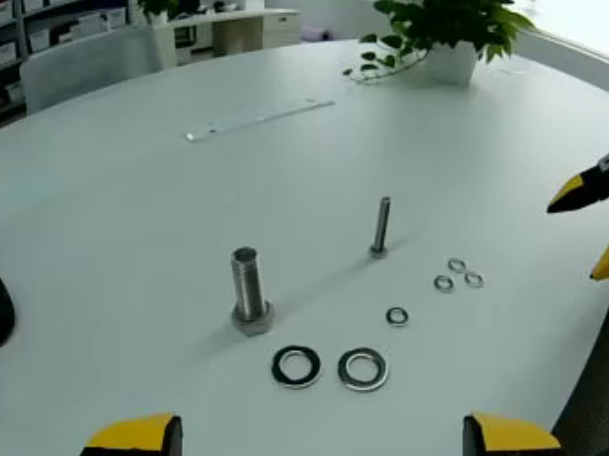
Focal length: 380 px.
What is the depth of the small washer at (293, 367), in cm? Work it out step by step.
Actual span ≈ 3.5 cm
Edges: (272, 367), (320, 367)
Span in pixels = 320 - 272 = 48 px
Depth = focal length · actual span / span in pixels = 380 · 3.5 / 48 = 27.7 cm
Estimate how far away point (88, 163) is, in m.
0.518
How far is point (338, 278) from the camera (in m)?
0.340
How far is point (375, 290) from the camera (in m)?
0.329
